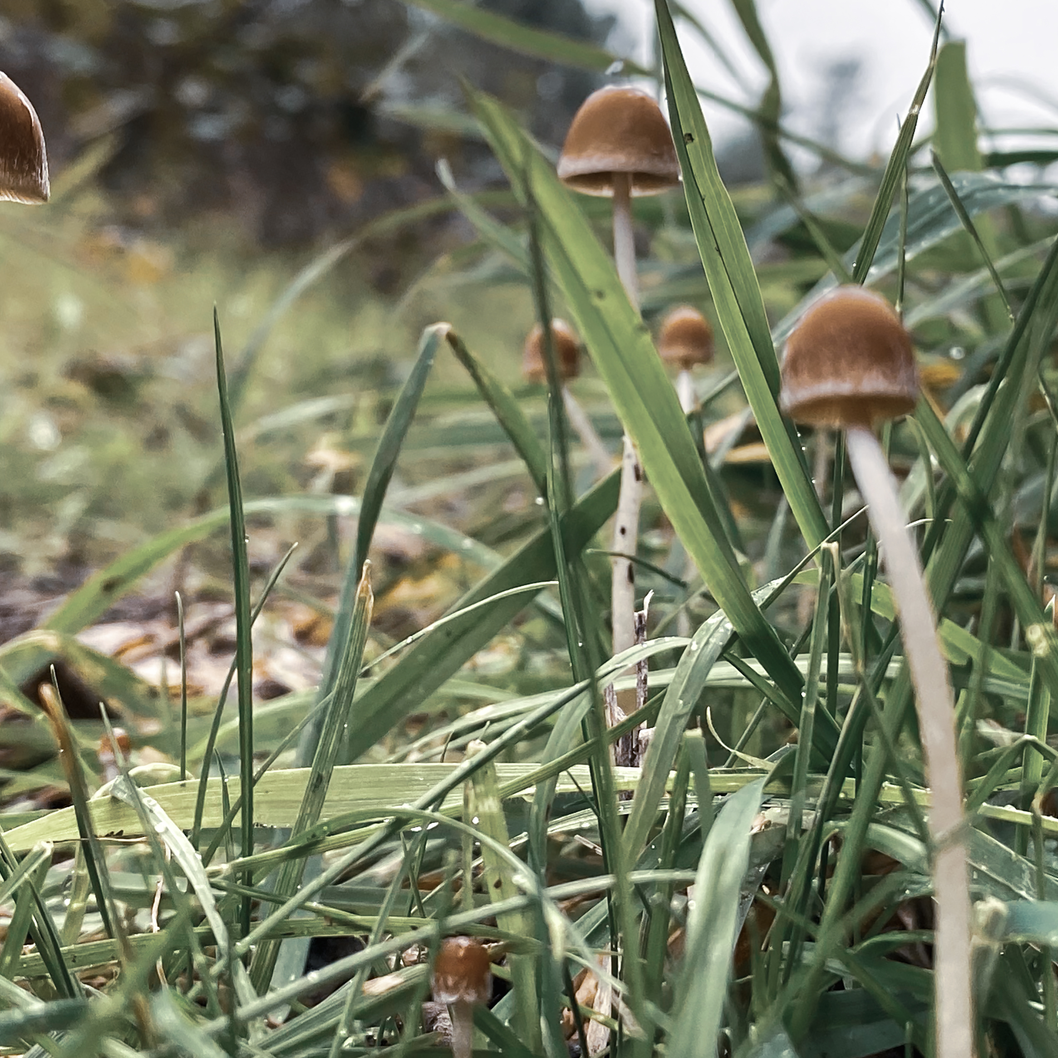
Input: What is the distance between the camera and the wet grass blade at [364, 545]? A rough figure will do. Say it as you would aloud.
Output: seventeen centimetres
